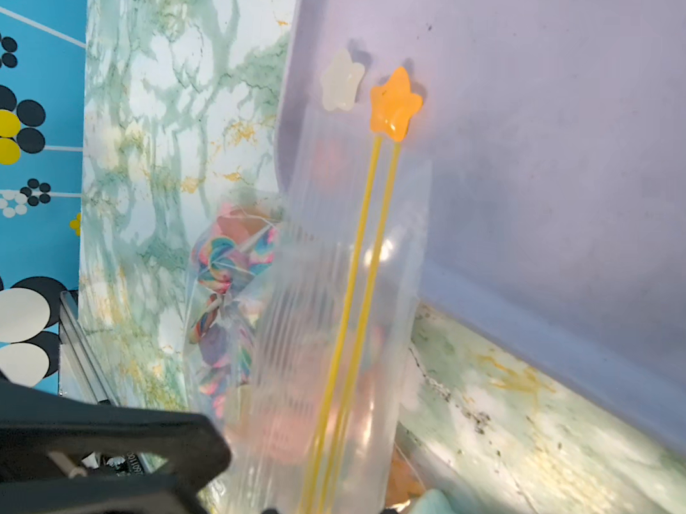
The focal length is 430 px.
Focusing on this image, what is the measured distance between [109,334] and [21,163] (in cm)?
23.5

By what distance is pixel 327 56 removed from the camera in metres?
0.180

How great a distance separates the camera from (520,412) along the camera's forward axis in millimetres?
133

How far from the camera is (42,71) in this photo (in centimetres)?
47.4

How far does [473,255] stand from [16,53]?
1.786ft

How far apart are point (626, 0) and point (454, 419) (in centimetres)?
12.0

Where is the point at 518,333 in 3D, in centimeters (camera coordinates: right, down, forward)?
(4.9, 2.1, 12.3)

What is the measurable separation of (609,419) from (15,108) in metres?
0.595

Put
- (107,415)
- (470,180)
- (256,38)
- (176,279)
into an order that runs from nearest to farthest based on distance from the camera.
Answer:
(107,415), (470,180), (256,38), (176,279)

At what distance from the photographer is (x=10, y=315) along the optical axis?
1.750 ft

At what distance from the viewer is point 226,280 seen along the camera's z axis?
0.665 ft

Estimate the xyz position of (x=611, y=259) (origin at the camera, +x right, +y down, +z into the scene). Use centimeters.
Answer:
(6.7, 0.1, 11.3)

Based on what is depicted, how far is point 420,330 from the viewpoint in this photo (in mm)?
158

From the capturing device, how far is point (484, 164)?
13.6 centimetres

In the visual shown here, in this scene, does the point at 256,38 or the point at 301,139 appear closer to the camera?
the point at 301,139

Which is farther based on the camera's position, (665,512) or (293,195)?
(293,195)

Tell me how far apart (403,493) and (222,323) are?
0.106 m

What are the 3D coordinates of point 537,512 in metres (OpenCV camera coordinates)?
(0.059, 0.073, 0.129)

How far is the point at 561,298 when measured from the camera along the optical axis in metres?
0.122

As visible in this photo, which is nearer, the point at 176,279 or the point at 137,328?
the point at 176,279

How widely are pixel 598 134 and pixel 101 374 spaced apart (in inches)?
19.33

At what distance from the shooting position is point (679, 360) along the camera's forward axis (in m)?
0.104

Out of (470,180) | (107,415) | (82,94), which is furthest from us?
(82,94)
